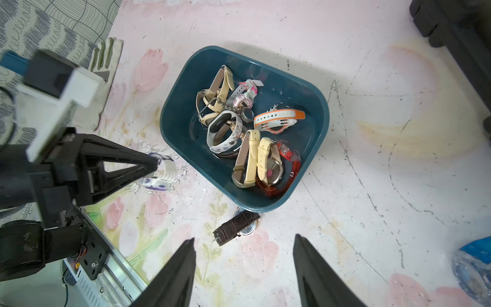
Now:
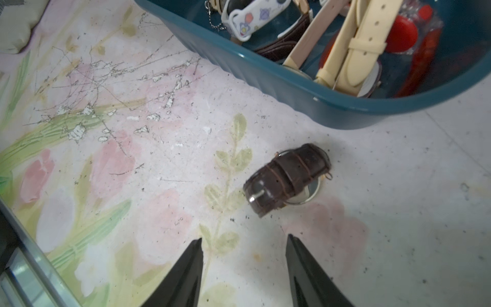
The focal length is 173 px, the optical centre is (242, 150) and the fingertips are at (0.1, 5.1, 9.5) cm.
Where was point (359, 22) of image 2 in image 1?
[256, 157]
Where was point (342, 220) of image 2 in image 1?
[268, 242]
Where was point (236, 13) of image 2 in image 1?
[213, 147]
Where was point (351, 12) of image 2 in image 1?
[249, 152]
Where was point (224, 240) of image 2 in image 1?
[215, 251]
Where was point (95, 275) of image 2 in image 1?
[152, 269]
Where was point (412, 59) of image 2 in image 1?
[293, 167]
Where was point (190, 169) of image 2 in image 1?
[197, 213]
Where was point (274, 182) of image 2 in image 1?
[230, 228]
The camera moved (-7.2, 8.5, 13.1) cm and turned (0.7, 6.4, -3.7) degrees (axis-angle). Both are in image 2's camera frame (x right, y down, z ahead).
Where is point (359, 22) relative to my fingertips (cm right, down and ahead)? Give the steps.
Same point in image 1: (256, 157)
Lens distortion: small, but non-square pixels can throw off triangulation
Depth ~ 10.4 cm
Right of the camera ~ 7.1 cm
Down from the camera ~ -7.2 cm
From the fingertips = (right, down, depth) - fingertips = (7.1, -7.2, 10.4) - (0.1, 5.1, 9.5) = (7.0, -12.3, 0.9) cm
Would closing now pinch that exact spot? no
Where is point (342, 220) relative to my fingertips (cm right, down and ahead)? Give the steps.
Same point in image 1: (268, 242)
Lens distortion: small
With the camera's turn undone = (268, 242) rotated by (-0.7, -6.4, 3.7) degrees = (243, 245)
Disparity in x = 243 - 342 = -99 px
Pixels from centre = 243 - 242 = 1 px
Depth = (focal length * move right - pixels from centre * move ahead) / disparity = (173 * (-7.2) - 1 * 13.1) / (-99) = (-1245.6 - 13.1) / (-99) = -1258.7 / (-99) = 12.7 cm
Right of the camera ~ 7.4 cm
Down from the camera ~ 4.8 cm
From the fingertips = (right, down, depth) - fingertips = (7.4, 4.8, 12.7) - (0.1, 5.1, 9.5) = (7.3, -0.3, 3.2) cm
Would closing now pinch that exact spot? no
